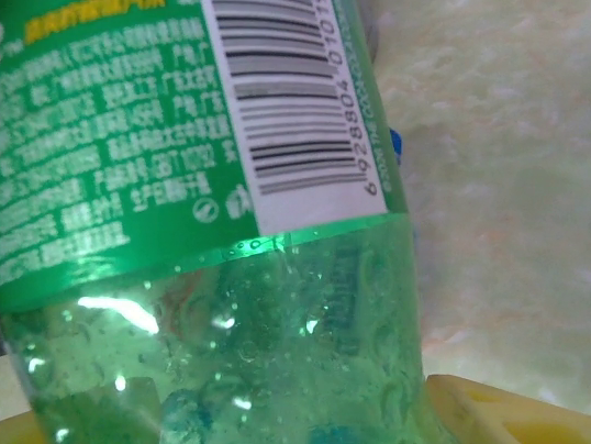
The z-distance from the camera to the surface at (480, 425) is 67mm.
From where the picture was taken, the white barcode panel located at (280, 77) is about 64mm away.
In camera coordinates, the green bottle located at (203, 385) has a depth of 59mm.
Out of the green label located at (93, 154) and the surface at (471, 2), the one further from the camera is the surface at (471, 2).
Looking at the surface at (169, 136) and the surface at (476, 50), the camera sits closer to the surface at (169, 136).
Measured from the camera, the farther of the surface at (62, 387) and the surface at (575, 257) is the surface at (575, 257).
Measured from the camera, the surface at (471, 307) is 237mm away.
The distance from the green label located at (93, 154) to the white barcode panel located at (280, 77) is 29mm.
